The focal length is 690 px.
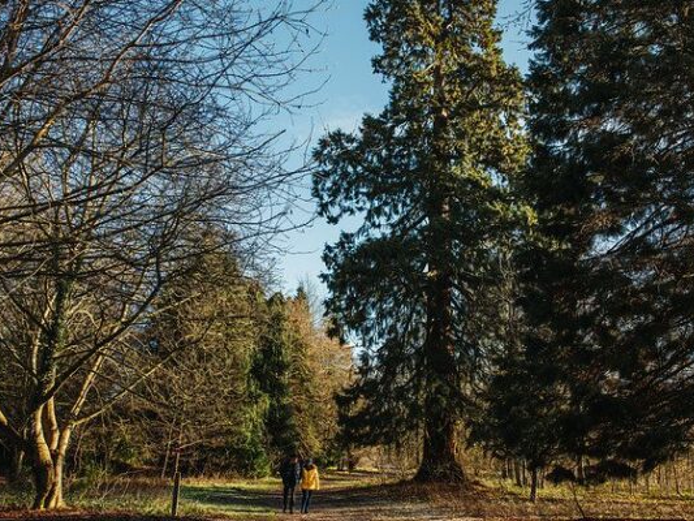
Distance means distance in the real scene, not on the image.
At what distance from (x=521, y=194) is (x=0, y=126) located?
15.6 metres

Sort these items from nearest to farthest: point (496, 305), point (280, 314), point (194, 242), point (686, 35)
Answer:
1. point (194, 242)
2. point (686, 35)
3. point (496, 305)
4. point (280, 314)

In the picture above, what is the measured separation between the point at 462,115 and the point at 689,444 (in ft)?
45.2

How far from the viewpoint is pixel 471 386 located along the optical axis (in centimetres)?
2160

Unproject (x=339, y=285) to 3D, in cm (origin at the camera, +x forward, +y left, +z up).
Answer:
(2183, 24, -81)

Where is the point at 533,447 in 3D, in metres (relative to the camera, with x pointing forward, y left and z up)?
(13.50, -3.69, -3.70)

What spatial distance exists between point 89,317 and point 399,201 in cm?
1166

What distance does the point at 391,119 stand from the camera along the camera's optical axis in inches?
891

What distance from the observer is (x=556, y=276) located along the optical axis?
1305 centimetres

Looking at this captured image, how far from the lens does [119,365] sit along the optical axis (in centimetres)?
1101

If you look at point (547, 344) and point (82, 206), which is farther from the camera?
point (547, 344)

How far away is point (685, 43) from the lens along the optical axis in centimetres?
910

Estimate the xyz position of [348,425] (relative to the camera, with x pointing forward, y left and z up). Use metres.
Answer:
(22.79, -0.05, -5.46)

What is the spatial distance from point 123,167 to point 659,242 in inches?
356

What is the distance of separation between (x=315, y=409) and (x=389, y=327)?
16873 mm

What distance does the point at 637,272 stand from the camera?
10759 millimetres

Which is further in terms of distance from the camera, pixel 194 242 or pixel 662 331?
pixel 662 331

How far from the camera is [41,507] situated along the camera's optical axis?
43.5ft

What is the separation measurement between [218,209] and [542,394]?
35.9 feet

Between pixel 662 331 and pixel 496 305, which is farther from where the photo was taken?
pixel 496 305

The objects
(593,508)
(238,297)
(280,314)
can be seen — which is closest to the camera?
(238,297)

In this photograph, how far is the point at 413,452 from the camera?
2469 centimetres

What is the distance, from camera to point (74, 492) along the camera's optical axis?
1745cm
